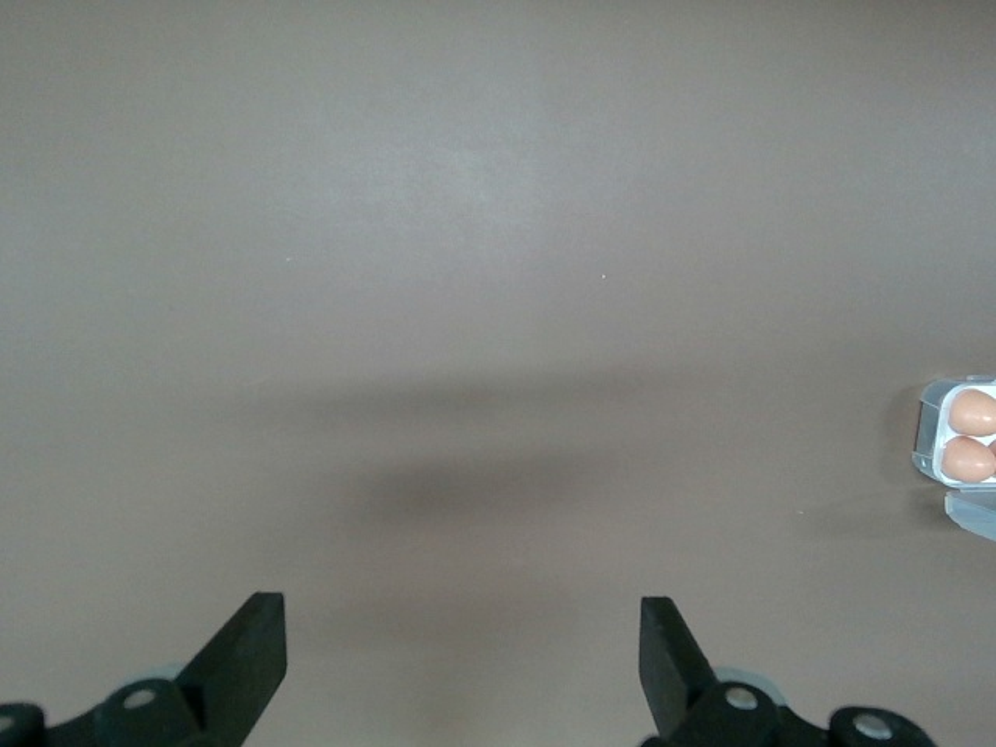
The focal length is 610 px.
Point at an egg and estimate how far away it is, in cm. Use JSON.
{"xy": [973, 408], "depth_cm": 54.3}
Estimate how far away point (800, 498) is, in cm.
59.3
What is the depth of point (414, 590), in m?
0.584
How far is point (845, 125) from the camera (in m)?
0.532
